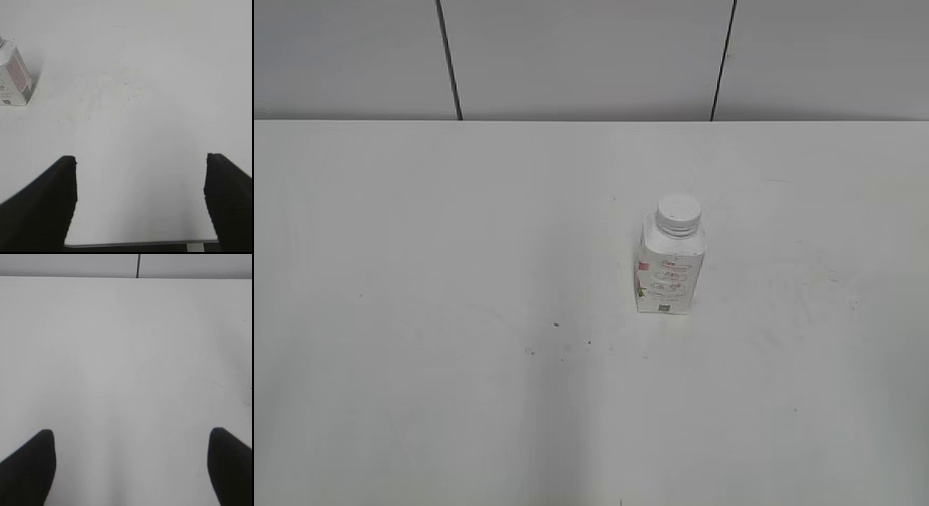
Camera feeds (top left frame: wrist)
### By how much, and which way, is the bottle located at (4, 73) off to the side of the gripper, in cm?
left: 19.6

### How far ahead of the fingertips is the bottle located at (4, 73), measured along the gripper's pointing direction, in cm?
28.8

